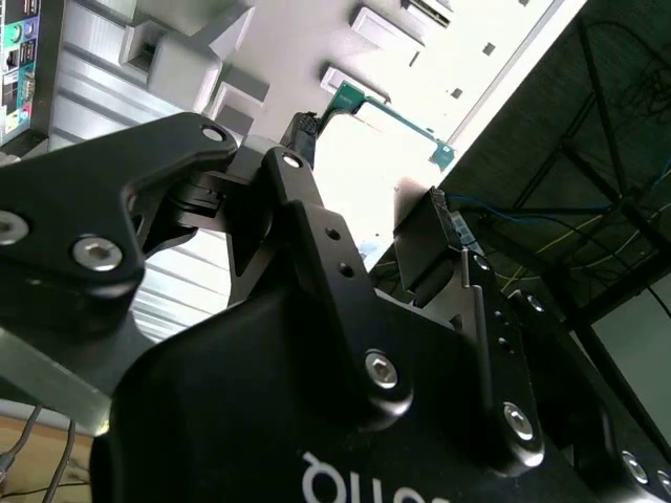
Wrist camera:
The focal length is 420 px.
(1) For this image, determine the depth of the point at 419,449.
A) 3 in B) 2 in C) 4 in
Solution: A
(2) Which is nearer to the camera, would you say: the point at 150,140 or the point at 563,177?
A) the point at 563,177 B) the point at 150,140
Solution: B
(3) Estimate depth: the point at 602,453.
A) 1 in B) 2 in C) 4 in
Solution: C
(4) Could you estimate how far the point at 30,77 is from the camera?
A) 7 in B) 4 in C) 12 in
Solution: C
